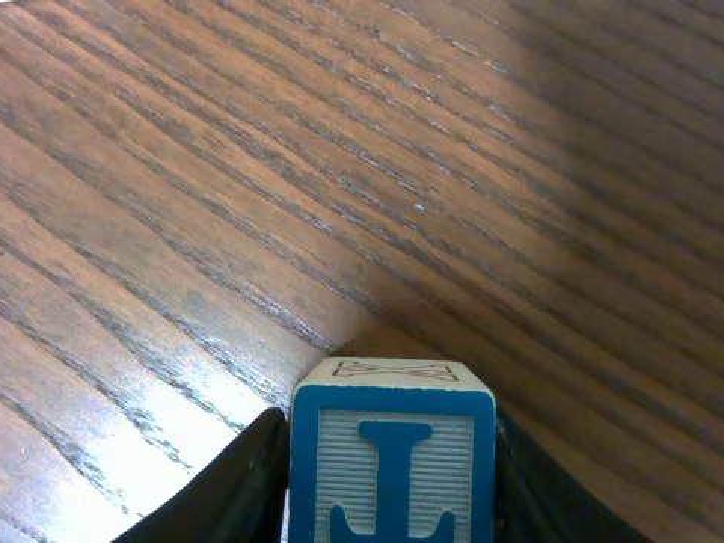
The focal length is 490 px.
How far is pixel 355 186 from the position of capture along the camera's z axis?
4.04 inches

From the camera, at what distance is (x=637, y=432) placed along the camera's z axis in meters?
0.097

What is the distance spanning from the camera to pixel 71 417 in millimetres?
104

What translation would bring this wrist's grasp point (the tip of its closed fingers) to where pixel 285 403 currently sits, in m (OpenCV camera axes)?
(-0.018, -0.007, 0.007)

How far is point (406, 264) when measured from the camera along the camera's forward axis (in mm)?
101

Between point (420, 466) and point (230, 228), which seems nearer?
point (420, 466)

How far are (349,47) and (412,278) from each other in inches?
2.01

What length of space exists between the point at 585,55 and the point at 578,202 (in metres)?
0.032

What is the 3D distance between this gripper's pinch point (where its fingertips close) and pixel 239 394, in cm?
3.0

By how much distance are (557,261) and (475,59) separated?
0.150 feet

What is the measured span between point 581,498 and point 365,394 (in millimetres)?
32

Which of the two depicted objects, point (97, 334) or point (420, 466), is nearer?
point (420, 466)

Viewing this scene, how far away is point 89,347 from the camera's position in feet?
0.344

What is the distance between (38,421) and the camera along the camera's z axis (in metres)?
0.105

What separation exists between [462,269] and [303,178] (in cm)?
3.8

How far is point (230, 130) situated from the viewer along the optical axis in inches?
4.12

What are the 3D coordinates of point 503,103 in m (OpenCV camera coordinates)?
(0.030, -0.035, 0.102)

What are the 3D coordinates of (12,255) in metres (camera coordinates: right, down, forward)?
(-0.075, -0.003, 0.107)

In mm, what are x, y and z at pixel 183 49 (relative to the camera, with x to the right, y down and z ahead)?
(-39, -48, 106)

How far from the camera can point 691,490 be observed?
0.096 metres

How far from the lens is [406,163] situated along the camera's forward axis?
0.102 m

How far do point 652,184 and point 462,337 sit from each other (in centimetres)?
5.1

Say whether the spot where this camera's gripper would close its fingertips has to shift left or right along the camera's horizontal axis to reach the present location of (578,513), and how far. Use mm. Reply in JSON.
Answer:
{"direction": "right", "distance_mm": 25}
